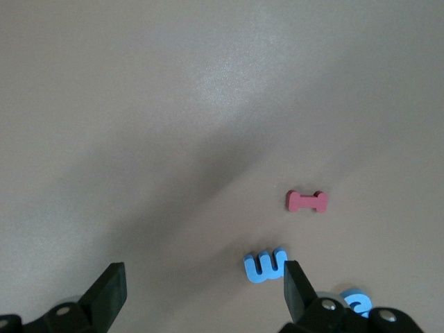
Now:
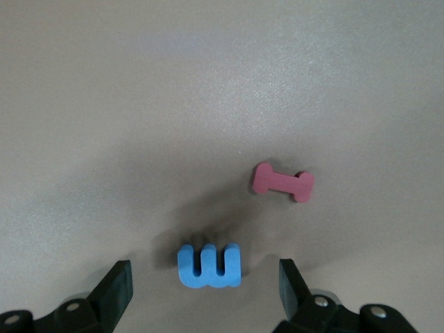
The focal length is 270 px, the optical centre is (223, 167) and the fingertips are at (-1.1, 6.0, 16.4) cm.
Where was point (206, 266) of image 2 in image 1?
[265, 266]
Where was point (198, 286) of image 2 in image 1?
[261, 281]
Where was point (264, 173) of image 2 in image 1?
[295, 199]
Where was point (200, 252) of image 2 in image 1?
[258, 258]
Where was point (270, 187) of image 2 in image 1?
[300, 207]
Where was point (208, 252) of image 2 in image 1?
[265, 256]
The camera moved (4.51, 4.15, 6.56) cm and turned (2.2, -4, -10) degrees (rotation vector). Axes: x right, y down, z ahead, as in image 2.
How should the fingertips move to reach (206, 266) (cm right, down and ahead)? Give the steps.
In image 1: (265, 266)
Lens distortion: small
Without the rotation = (265, 266) rotated by (-2.2, 4, 10) degrees = (266, 287)
Shift in x = 266 − 206 = 60 px
Pixels from centre = 266 − 223 = 43 px
Depth = (focal length × move right − pixels from centre × move ahead) / shift = (270 × 4.51 − 43 × 6.56) / 60 = (1217.7 − 282.08) / 60 = 935.62 / 60 = 15.6 cm
Right of the camera = (x − centre x) × depth / focal length = (206 − 223) × 15.6 / 270 = -1.0 cm
Down from the camera = (y − centre y) × depth / focal length = (266 − 167) × 15.6 / 270 = 5.7 cm
From the fingertips = (right, down, depth) − fingertips = (-1.0, 5.7, 15.6) − (-1.1, 6.0, 16.4) = (0.1, -0.3, -0.8) cm
Between the fingers? yes
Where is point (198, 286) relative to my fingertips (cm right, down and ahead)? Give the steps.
In image 1: (261, 281)
Lens distortion: small
Without the rotation = (261, 281) rotated by (-2.2, 4, 10) degrees = (259, 301)
Shift in x = 259 − 198 = 61 px
Pixels from centre = 259 − 223 = 36 px
Depth = (focal length × move right − pixels from centre × move ahead) / shift = (270 × 4.51 − 36 × 6.56) / 61 = (1217.7 − 236.16) / 61 = 981.54 / 61 = 16.1 cm
Right of the camera = (x − centre x) × depth / focal length = (198 − 223) × 16.1 / 270 = -1.5 cm
Down from the camera = (y − centre y) × depth / focal length = (286 − 167) × 16.1 / 270 = 7.1 cm
From the fingertips = (right, down, depth) − fingertips = (-1.5, 7.1, 16.1) − (-1.1, 6.0, 16.4) = (-0.4, 1.1, -0.3) cm
Between the fingers? maybe
